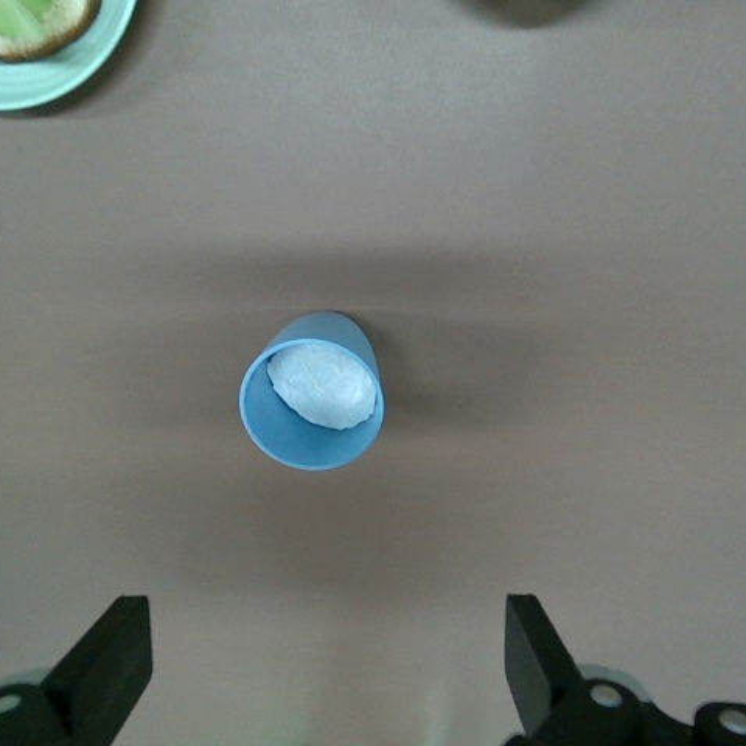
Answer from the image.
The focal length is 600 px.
**Question:** How far is the greyer blue cup from the fingertips, broken down into sideways, up-down and forward-back?
**Answer:** 34 millimetres left, then 7 millimetres up, then 200 millimetres forward

